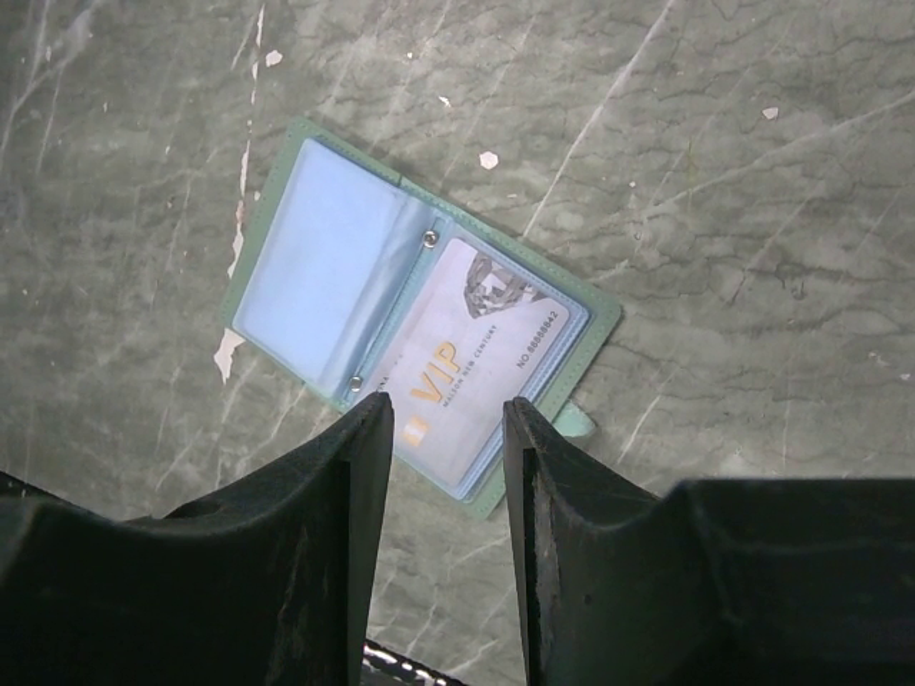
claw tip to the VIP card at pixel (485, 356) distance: 0.070 m.
